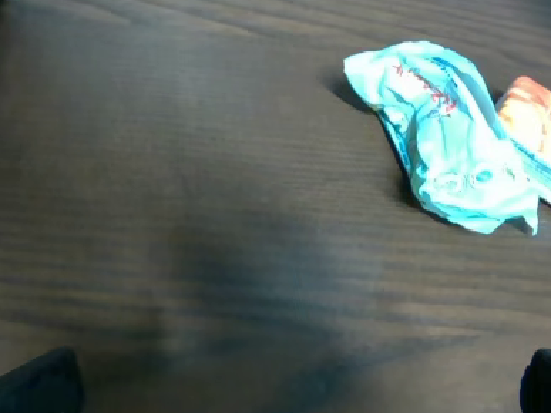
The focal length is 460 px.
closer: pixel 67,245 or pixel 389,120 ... Pixel 67,245
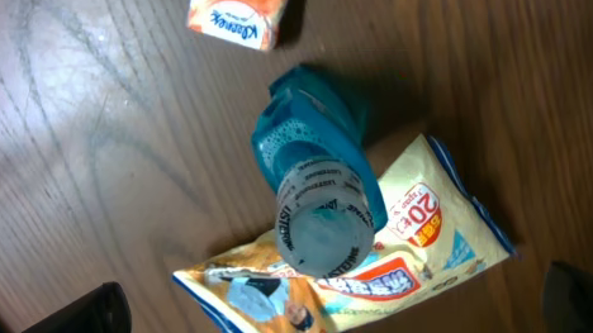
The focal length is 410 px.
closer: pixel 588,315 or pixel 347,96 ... Pixel 588,315
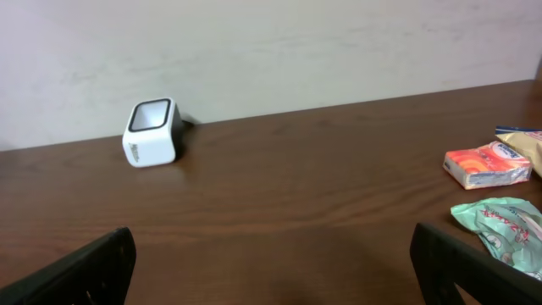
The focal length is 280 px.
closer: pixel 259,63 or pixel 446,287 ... Pixel 446,287
